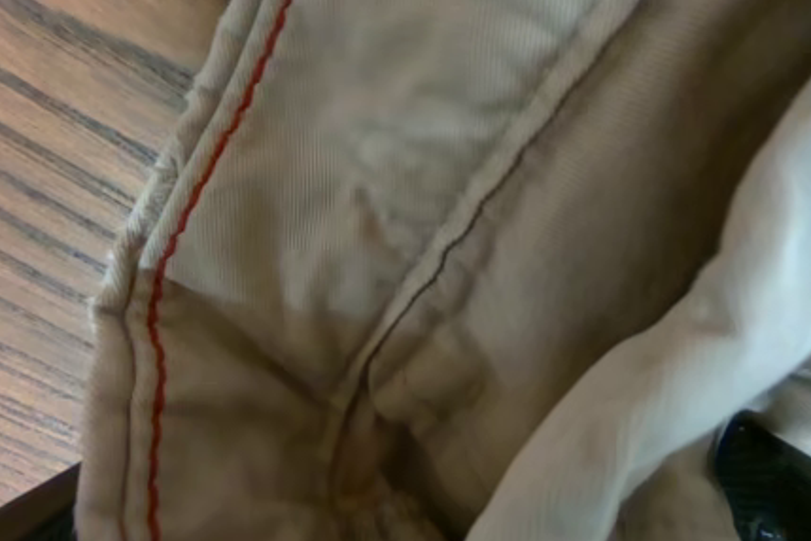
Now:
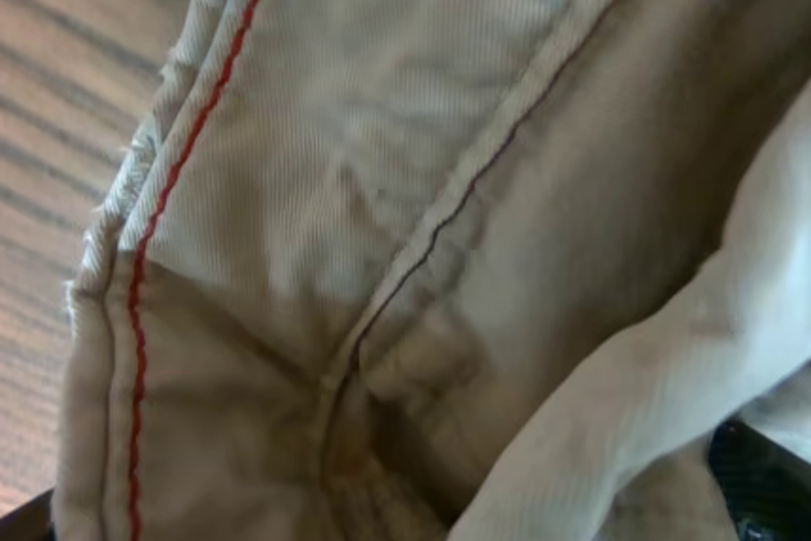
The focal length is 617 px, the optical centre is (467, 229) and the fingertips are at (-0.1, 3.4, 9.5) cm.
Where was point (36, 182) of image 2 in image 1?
[62, 264]
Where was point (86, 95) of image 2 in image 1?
[111, 188]
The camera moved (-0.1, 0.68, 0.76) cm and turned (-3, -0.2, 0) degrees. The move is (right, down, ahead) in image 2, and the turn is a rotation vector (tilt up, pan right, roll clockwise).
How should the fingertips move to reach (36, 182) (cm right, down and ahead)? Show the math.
Same point in image 1: (62, 264)
Lens distortion: small
Without the rotation = (62, 264) rotated by (3, 0.2, 0) degrees = (66, 232)
Shift in y = 232 - 182 = 50 px
Pixels from centre = 232 - 229 = 3 px
Depth = (focal length * move down - pixels from centre * move ahead) / shift = (617 * 0.68 - 3 * 0.76) / 50 = (419.56 - 2.28) / 50 = 417.28 / 50 = 8.3 cm
Right of the camera = (x - centre x) * depth / focal length = (36 - 467) * 8.3 / 617 = -5.8 cm
Down from the camera = (y - centre y) * depth / focal length = (182 - 229) * 8.3 / 617 = -0.6 cm
From the fingertips = (right, down, depth) - fingertips = (-5.8, -0.6, 8.3) - (-0.1, 3.4, 9.5) = (-5.7, -4.0, -1.2) cm
Between the fingers? no
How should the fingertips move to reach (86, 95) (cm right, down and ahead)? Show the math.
Same point in image 1: (111, 188)
Lens distortion: small
Without the rotation = (111, 188) rotated by (3, 0.2, 0) degrees = (112, 156)
Shift in y = 156 - 95 = 61 px
Pixels from centre = 156 - 229 = -73 px
Depth = (focal length * move down - pixels from centre * move ahead) / shift = (617 * 0.68 - (-73) * 0.76) / 61 = (419.56 - (-55.48)) / 61 = 475.04 / 61 = 7.8 cm
Right of the camera = (x - centre x) * depth / focal length = (86 - 467) * 7.8 / 617 = -4.8 cm
Down from the camera = (y - centre y) * depth / focal length = (95 - 229) * 7.8 / 617 = -1.7 cm
From the fingertips = (right, down, depth) - fingertips = (-4.8, -1.7, 7.8) - (-0.1, 3.4, 9.5) = (-4.7, -5.1, -1.7) cm
Between the fingers? no
